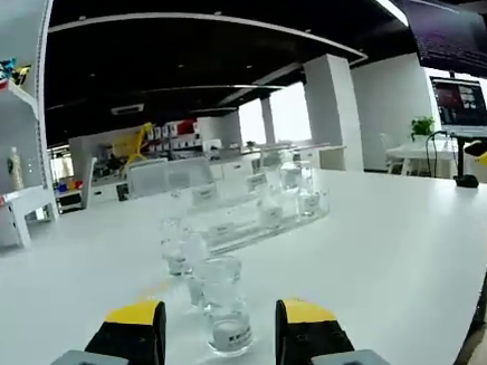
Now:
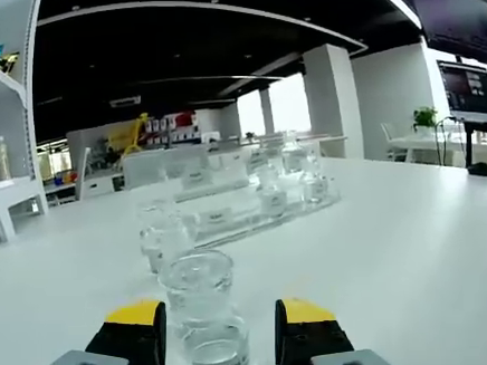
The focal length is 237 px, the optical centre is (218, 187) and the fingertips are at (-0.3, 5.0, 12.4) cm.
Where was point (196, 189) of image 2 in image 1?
[204, 205]
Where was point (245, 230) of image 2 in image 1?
[245, 240]
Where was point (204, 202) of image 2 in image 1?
[212, 217]
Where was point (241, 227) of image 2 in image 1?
[242, 237]
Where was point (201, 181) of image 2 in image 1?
[209, 198]
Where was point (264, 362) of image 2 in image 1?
[264, 337]
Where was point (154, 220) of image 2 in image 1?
[173, 233]
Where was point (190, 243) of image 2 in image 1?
[206, 252]
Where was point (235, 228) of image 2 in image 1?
[236, 238]
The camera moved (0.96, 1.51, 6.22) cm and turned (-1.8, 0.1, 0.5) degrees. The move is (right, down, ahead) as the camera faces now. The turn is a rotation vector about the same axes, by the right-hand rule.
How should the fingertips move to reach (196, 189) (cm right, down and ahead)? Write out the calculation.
Match in image 1: (204, 205)
Lens distortion: small
Corrected for the turn = (204, 205) rotated by (1.8, -0.1, -0.5) degrees = (204, 198)
Shift in y = 198 - 189 = 9 px, too small to triangulate
Estimated depth: about 37.9 cm
Right of the camera = (x - centre x) * depth / focal length = (196 - 218) * 37.9 / 237 = -3.5 cm
Down from the camera = (y - centre y) * depth / focal length = (189 - 187) * 37.9 / 237 = 0.3 cm
Offset = (right, down, depth) - fingertips = (-3.5, 0.3, 37.9) - (-0.3, 5.0, 12.4) = (-3.2, -4.7, 25.5) cm
Between the fingers? no
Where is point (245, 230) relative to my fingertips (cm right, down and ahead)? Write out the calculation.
Match in image 1: (245, 240)
Lens distortion: small
Corrected for the turn = (245, 240) rotated by (1.8, -0.1, -0.5) degrees = (245, 232)
Shift in y = 232 - 230 = 2 px, too small to triangulate
Estimated depth: about 36.6 cm
Right of the camera: about 4.1 cm
Down from the camera: about 6.8 cm
Offset = (right, down, depth) - fingertips = (4.1, 6.8, 36.6) - (-0.3, 5.0, 12.4) = (4.4, 1.8, 24.2) cm
Between the fingers? no
